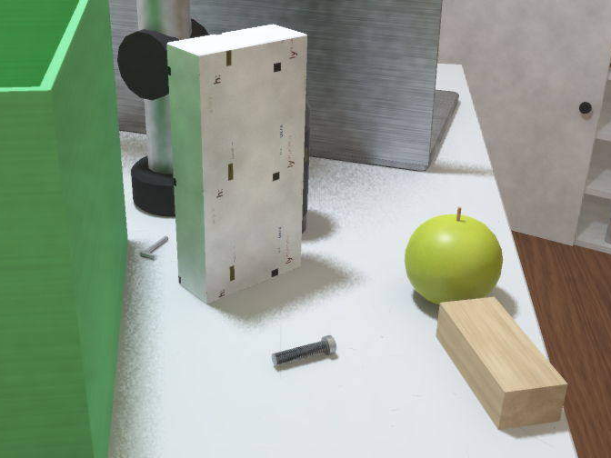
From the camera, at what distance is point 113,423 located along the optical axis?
0.463 meters

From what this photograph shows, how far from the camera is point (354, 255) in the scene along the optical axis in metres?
0.648

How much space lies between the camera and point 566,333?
171.8 cm

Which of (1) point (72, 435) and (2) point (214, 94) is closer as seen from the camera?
(1) point (72, 435)

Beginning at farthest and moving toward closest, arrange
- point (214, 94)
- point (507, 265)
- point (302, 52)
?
point (507, 265)
point (302, 52)
point (214, 94)

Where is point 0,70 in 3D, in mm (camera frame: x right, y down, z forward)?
(-219, -114, 580)

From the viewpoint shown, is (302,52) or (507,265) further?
(507,265)

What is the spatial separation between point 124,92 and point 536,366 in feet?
1.783

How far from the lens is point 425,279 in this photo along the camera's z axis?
0.560 m

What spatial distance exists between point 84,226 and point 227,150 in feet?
0.574

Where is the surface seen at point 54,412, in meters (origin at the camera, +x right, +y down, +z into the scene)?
(-0.113, 0.082, 0.363)

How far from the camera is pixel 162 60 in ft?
2.086

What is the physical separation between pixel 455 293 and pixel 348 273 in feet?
0.315

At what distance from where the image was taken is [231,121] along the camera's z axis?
1.743ft

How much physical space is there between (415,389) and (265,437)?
101 millimetres

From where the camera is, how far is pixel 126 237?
65.0cm

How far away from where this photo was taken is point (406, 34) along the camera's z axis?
28.59 inches
